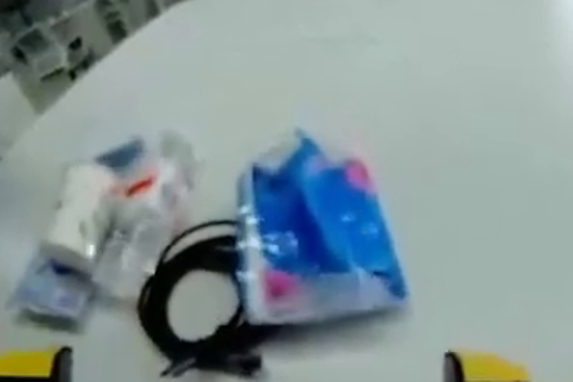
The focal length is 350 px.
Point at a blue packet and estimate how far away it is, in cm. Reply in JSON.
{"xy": [320, 232], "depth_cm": 20.3}
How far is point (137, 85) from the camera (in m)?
0.609
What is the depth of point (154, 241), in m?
0.287
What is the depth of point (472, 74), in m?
0.350
